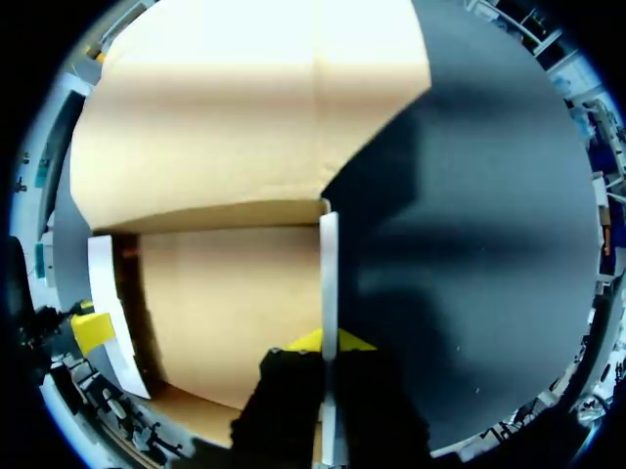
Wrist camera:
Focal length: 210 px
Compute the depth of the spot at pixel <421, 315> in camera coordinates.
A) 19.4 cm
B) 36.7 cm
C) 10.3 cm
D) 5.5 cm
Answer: C) 10.3 cm
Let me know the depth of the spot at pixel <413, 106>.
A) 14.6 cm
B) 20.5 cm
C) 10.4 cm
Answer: C) 10.4 cm
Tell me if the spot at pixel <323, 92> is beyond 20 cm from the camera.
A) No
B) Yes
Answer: A) No
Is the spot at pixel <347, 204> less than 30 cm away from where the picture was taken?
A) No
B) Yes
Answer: B) Yes
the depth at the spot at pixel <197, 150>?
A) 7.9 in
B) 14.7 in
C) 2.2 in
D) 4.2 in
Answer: D) 4.2 in
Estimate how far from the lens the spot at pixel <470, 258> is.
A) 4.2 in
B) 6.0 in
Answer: A) 4.2 in
